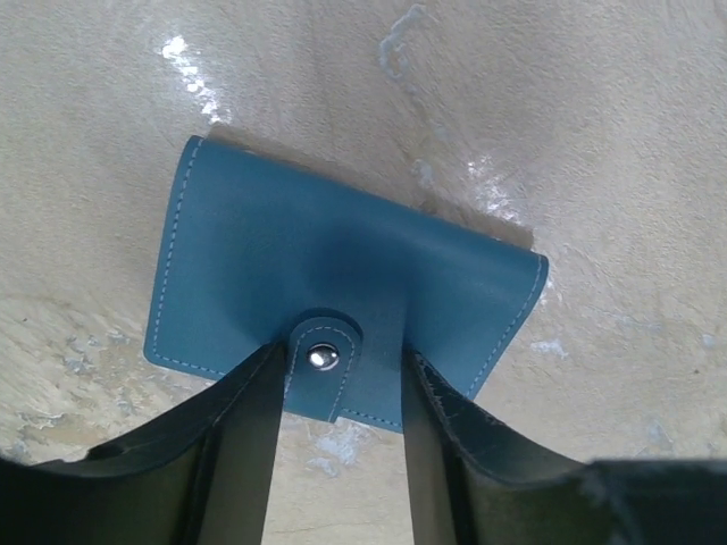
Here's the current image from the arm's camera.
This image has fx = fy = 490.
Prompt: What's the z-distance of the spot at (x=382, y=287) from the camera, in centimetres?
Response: About 13.8 centimetres.

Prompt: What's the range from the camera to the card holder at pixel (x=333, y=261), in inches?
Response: About 5.3 inches.

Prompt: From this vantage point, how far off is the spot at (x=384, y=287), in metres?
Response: About 0.138 metres.

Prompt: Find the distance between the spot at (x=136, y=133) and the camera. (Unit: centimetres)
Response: About 14.0 centimetres.

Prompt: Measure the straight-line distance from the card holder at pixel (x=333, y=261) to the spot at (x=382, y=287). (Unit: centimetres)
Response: About 1.6 centimetres.

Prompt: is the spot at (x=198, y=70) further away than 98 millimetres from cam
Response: Yes.

